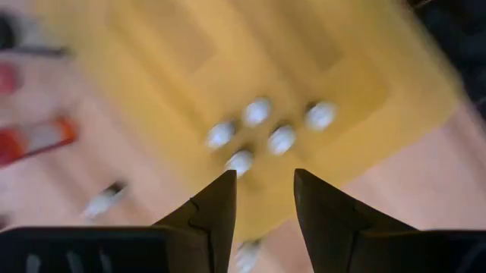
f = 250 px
Lining the jaws up with the yellow tray at pixel x=190, y=45 requires a translation of 6.2 cm to the left and 5.9 cm up.
For the fingertips to be even with the yellow tray at pixel x=190, y=45, the arm must advance 14.7 cm.
